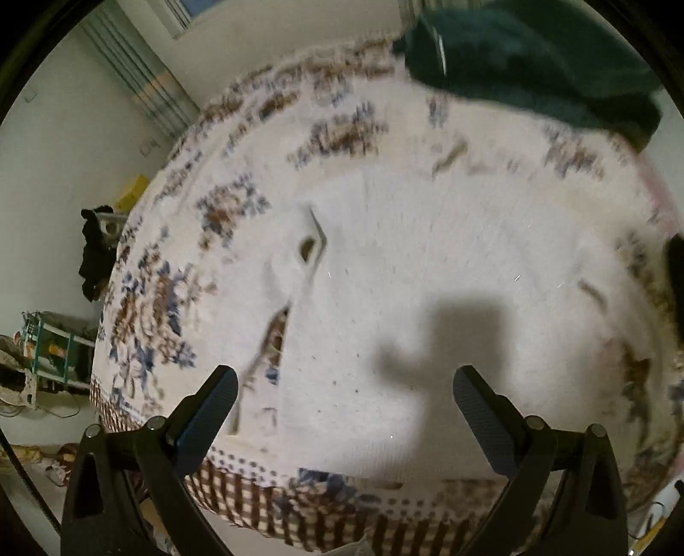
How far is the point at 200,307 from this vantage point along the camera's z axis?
0.44 meters

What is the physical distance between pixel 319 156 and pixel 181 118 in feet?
4.59

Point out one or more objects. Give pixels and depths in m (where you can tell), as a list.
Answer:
- small white sweater (427, 265): 0.357 m
- flowered bedspread (239, 188): 0.530 m
- dark green blanket (530, 60)
- green rack (47, 347)

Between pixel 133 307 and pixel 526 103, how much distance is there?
1.10m

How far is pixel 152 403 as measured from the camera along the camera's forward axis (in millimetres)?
396

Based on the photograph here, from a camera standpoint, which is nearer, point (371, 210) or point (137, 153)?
point (371, 210)

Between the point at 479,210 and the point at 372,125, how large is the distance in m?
0.32

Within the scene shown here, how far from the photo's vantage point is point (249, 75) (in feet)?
2.85

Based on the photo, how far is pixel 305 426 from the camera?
0.31 m

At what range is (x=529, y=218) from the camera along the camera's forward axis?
1.112ft

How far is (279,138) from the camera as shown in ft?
1.85

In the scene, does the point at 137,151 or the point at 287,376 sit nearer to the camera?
the point at 287,376

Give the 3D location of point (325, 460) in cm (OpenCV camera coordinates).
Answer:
(-2.2, 22.4, 28.8)

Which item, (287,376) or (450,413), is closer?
(450,413)

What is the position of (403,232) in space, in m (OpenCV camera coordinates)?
(0.094, -0.085, 0.386)

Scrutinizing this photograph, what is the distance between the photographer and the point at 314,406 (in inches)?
12.70

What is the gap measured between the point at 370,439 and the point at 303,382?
117 millimetres

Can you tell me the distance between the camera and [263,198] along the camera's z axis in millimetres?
496
